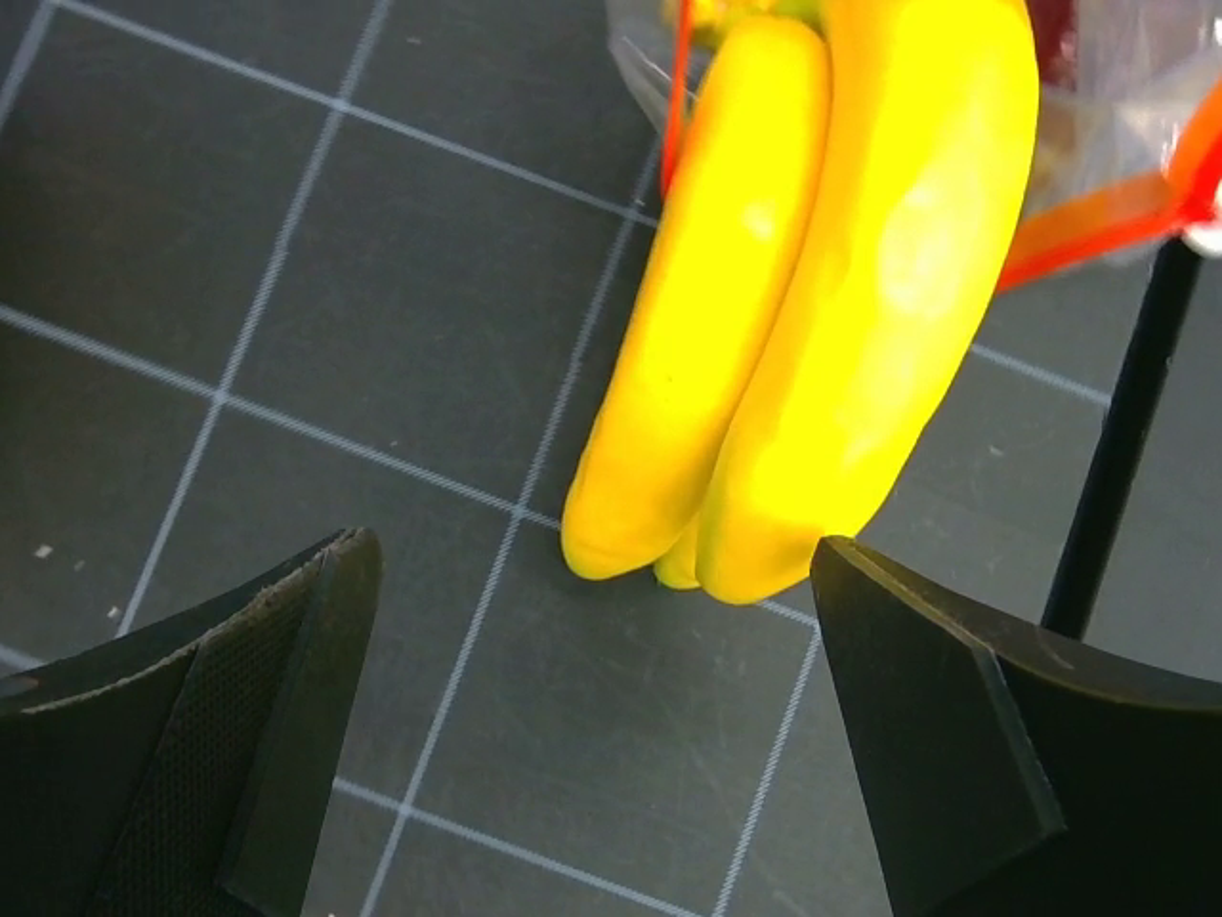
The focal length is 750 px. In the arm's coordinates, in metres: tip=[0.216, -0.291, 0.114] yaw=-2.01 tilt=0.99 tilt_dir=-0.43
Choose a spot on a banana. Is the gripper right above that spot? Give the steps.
Banana: pixel (802, 325)
Spot straight below the gripper: (599, 552)
Error right in the image ≈ 0.039 m
Error up in the image ≈ 0.044 m
Image right, in the arm's axes = (cos(yaw), sin(yaw)) = (cos(-2.01), sin(-2.01)) = (-0.425, -0.905)
Image up, in the arm's axes = (-sin(yaw), cos(yaw)) = (0.905, -0.425)
Move = error right · image right + error up · image up = 0.039 · (-0.425, -0.905) + 0.044 · (0.905, -0.425) = (0.023, -0.054) m
Target = tip + move = (0.216, -0.291) + (0.023, -0.054) = (0.239, -0.345) m
Length of the move = √(0.023² + (-0.054)²) = 0.059 m
Lined up (within 0.02 m)? 0.059 ≥ 0.02, so no
